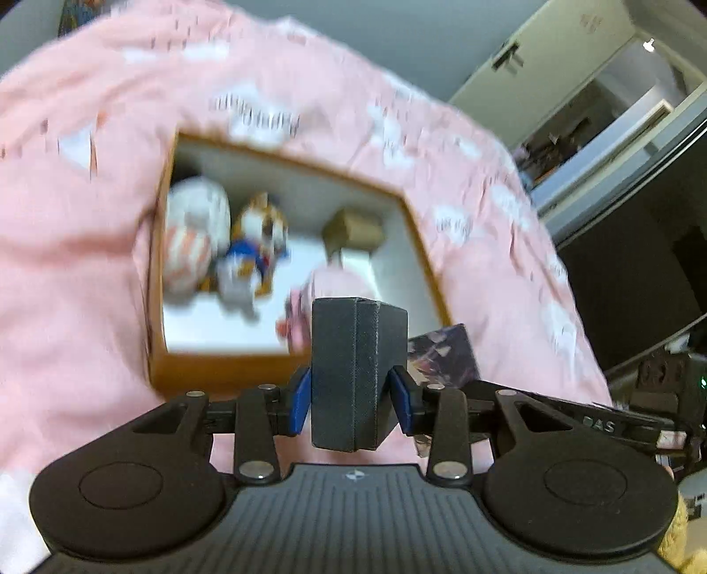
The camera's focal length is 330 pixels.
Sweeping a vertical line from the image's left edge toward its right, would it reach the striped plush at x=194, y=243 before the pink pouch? yes
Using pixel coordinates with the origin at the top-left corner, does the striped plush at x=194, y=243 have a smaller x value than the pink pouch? yes
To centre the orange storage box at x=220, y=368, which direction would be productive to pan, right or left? left
